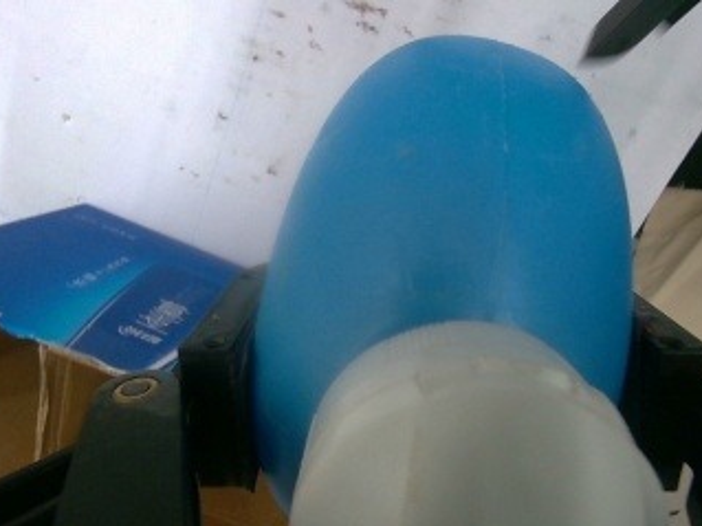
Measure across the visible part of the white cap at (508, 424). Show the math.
True size ≈ 3.7 cm
Endpoints: (313, 424), (623, 424)
Size in the image = 623 − 313 = 310 px
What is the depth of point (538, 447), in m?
0.051
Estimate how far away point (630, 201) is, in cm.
33.9
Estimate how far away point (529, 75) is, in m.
0.086
